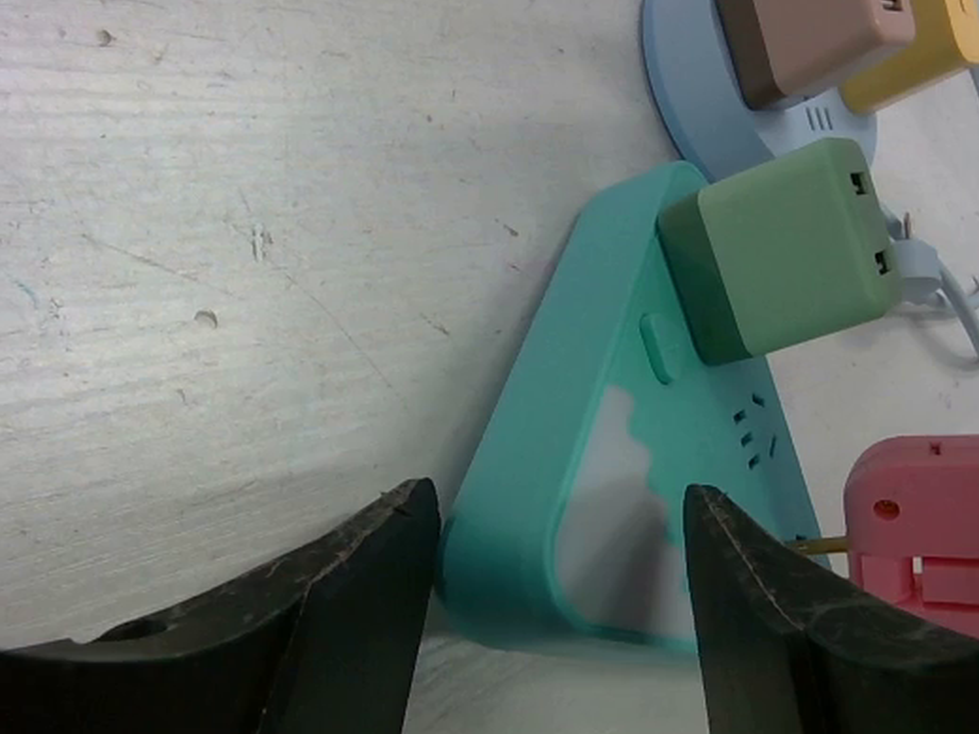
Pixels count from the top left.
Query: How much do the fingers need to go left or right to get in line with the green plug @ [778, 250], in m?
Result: 0.048 m right
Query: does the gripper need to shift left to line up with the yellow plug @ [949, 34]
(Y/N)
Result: N
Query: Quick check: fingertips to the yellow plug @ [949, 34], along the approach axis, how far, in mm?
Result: 165 mm
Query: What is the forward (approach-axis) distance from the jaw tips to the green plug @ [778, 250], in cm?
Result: 5.3 cm
